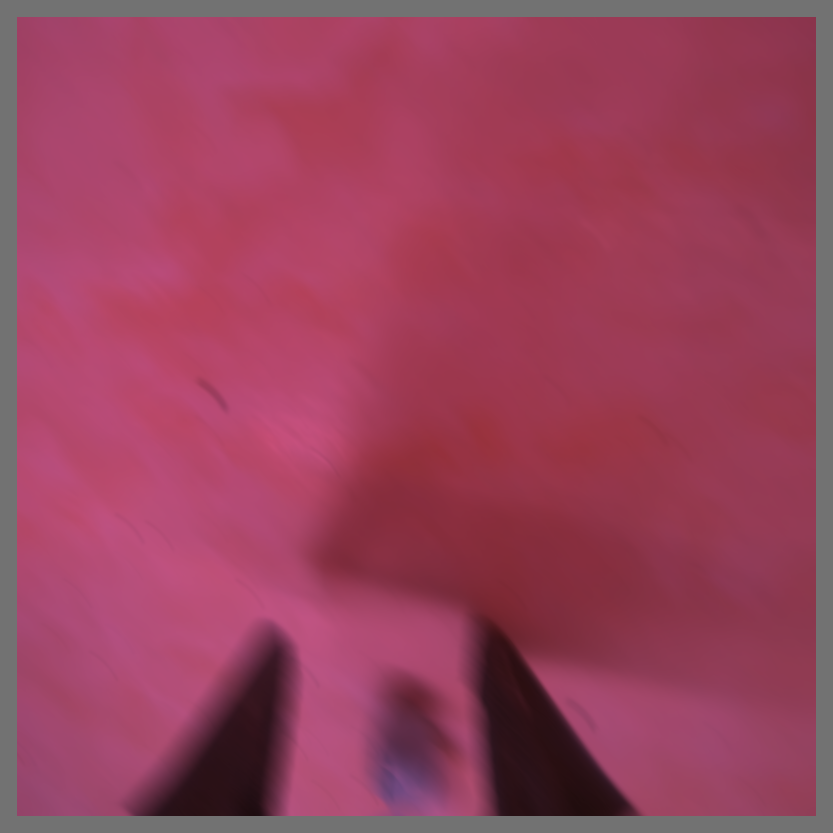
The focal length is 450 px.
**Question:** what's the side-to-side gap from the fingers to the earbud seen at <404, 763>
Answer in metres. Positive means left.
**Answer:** -0.005

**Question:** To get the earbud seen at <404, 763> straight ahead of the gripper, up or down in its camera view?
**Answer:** down

